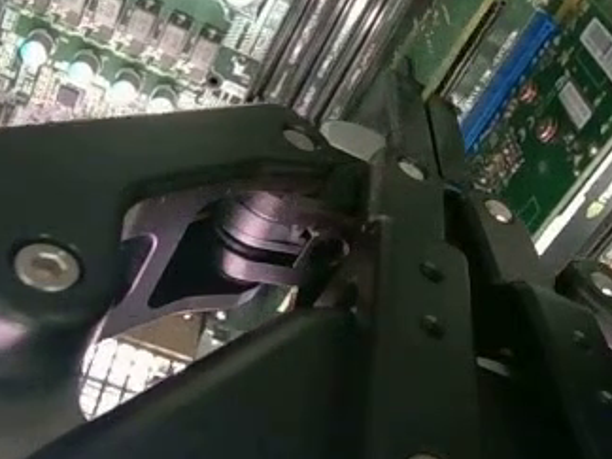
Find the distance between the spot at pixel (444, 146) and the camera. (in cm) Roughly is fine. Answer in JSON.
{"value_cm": 14}

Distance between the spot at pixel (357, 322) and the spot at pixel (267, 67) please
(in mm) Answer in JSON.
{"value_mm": 160}

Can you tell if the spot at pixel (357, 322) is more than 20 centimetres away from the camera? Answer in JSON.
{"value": false}

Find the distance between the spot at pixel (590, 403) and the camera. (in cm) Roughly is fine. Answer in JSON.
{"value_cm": 8}

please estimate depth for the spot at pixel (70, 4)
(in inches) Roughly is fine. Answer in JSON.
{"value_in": 9}

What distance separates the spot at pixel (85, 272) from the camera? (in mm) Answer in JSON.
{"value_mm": 75}

